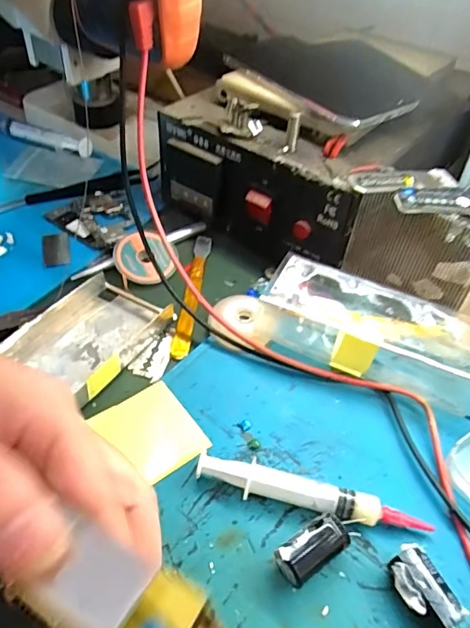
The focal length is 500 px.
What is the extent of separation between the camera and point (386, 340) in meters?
0.279

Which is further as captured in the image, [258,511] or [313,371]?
[313,371]

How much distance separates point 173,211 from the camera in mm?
420

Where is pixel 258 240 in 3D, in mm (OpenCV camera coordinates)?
(17, -54, 371)

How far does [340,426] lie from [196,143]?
0.214 metres

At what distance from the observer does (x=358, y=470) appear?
0.265 metres

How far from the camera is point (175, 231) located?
1.287ft

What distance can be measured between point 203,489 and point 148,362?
3.59 inches

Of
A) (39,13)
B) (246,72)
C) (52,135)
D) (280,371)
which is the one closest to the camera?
(280,371)

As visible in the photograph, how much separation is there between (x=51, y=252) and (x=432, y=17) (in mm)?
509

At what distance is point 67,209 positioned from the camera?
0.411m

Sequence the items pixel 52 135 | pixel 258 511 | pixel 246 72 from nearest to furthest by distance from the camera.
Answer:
pixel 258 511, pixel 246 72, pixel 52 135

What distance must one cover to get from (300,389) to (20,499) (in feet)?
0.630

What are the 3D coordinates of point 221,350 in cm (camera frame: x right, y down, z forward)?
(-0.9, 2.3, 31.8)

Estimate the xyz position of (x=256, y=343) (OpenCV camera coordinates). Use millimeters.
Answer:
(14, 18, 314)

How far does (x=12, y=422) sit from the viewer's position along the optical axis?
15.8cm

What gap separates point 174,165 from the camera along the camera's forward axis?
377mm

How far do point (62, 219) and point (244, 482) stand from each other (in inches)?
10.31

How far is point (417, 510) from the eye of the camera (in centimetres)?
25.1

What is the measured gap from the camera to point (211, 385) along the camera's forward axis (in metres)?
0.299

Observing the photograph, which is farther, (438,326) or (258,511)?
(438,326)

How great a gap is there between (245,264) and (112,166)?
16.9 cm

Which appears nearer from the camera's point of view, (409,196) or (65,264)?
(409,196)
